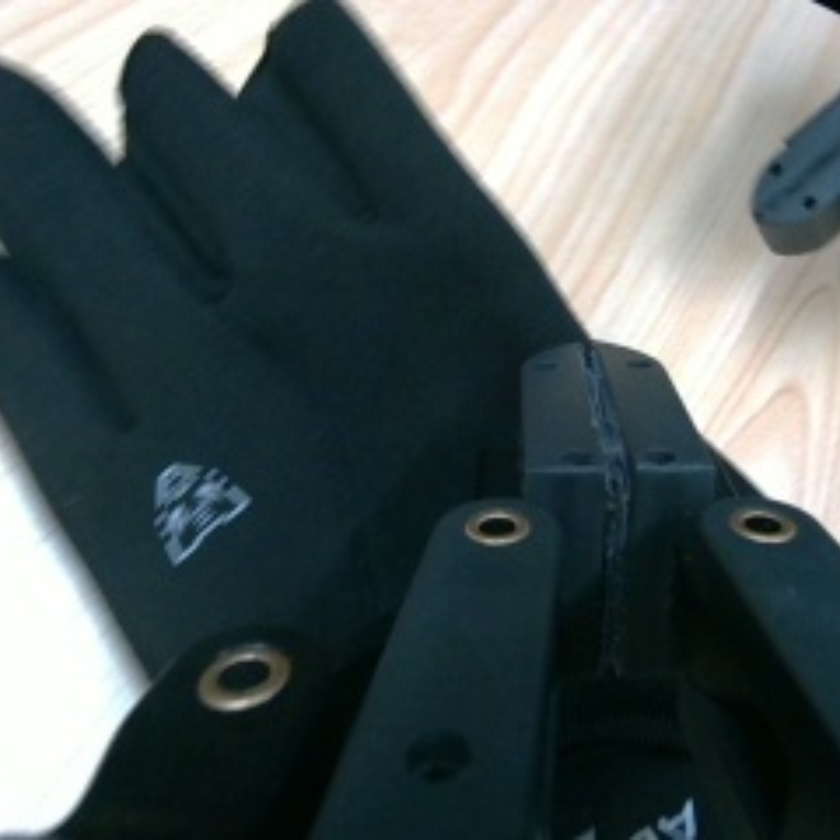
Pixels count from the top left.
Suppose the photo fades out column by column, beginning on the right. Is the glove gone before the middle of the picture?

No.

If you were moving the glove instead, would you move it left or right, as the camera sees it, to put it dead centre?

Right.

